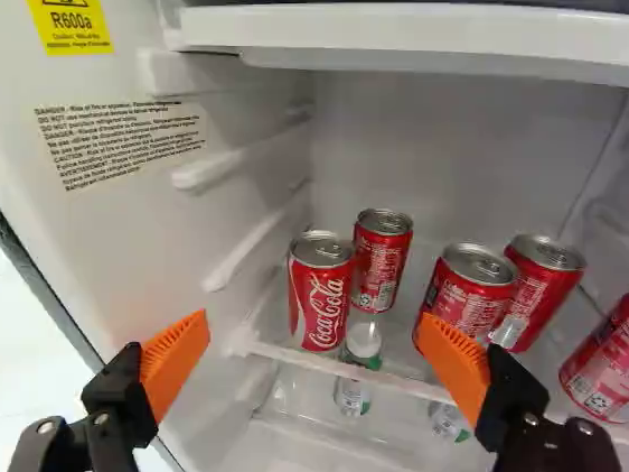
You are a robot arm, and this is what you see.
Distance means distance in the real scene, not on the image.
Going straight from pixel (495, 163) to pixel (269, 219) covers 12.0 inches.
The distance between the lens and pixel (618, 358) is 6.8 inches.
The camera is separated from pixel (510, 196) by 14.5 inches.
As the crow flies, pixel (618, 358) to pixel (175, 275) is 12.4 inches.
